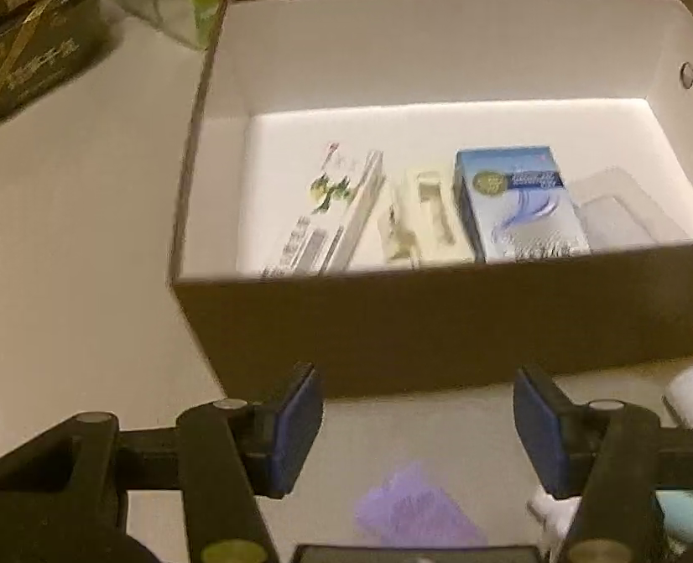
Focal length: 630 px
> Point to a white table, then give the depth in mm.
[16, 239], 422 mm
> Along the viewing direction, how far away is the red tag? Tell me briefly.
I can't tell, because I don't see any red tag.
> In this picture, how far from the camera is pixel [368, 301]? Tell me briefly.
Around 262 mm.
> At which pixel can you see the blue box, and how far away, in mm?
[519, 201], 367 mm
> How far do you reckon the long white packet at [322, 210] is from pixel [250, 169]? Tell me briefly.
About 91 mm, straight-line.
